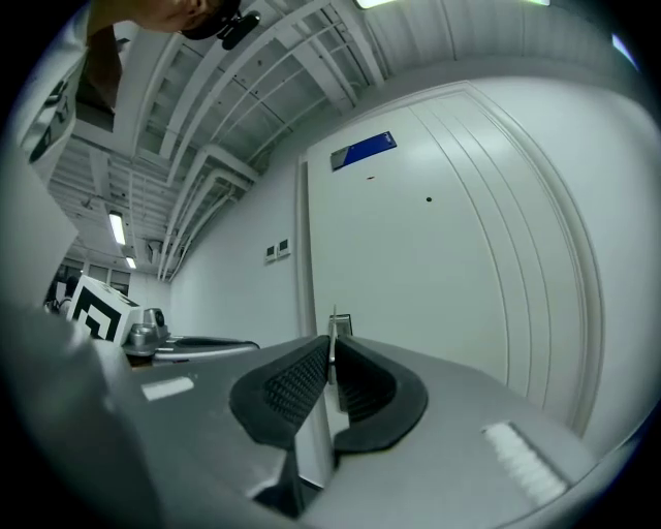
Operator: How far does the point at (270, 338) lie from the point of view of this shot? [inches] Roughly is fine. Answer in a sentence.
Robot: I'd estimate 27 inches.
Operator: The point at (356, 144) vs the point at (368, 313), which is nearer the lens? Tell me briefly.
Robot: Going with the point at (368, 313).
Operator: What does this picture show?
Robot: A fisheye view past a gripper with black ridged fingers shows a white door with a blue sign, a white wall with switches, exposed ceiling pipes, and part of a person at the upper left.
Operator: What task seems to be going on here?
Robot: Operating a door handle
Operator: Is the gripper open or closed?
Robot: The gripper is closed or very nearly closed.
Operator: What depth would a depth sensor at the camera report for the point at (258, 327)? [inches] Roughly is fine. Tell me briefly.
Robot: Close to 29 inches.
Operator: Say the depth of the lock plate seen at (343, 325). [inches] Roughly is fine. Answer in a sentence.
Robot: It's about 17 inches away.
